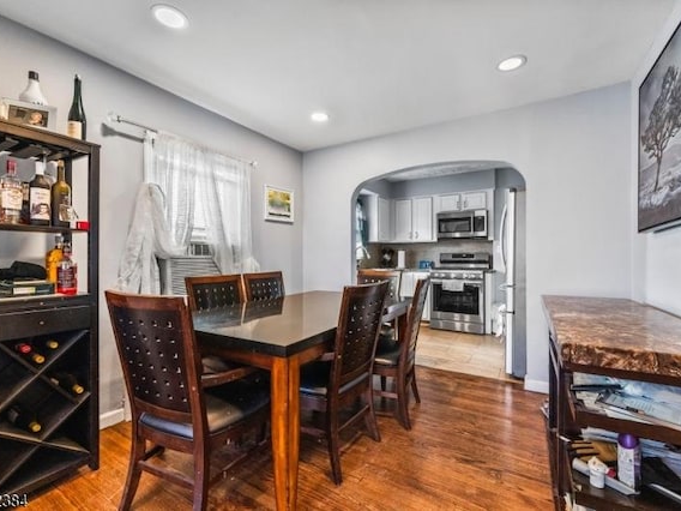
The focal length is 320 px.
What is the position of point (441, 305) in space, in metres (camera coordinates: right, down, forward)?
(1.61, 0.79, 5.12)

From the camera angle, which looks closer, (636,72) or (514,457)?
(514,457)

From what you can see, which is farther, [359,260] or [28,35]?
[359,260]

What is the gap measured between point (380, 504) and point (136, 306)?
139 cm

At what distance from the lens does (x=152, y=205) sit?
8.18 feet

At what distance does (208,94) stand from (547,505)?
3466 millimetres

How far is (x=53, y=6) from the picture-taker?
1.78m

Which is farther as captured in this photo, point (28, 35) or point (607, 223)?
point (607, 223)

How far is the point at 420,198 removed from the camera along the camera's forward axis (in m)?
5.73

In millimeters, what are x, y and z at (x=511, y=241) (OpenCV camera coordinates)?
(1633, -132, 3066)

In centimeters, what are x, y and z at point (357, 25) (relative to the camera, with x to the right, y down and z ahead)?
(10, -134, 190)

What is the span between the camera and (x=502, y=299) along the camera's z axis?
490cm

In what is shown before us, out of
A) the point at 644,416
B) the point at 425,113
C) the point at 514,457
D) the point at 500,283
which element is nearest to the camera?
the point at 644,416

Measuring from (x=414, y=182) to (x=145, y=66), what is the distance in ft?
14.9

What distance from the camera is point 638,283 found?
226cm

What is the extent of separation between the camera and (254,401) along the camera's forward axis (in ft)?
4.89

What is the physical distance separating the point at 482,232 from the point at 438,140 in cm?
221

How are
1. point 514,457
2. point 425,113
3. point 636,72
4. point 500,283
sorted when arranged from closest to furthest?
point 514,457 → point 636,72 → point 425,113 → point 500,283

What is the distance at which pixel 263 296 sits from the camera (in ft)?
8.93

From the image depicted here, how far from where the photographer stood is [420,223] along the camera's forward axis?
224 inches

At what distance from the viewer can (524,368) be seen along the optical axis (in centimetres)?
302

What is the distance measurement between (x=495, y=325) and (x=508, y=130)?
2.79 meters

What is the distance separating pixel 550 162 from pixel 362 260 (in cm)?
338
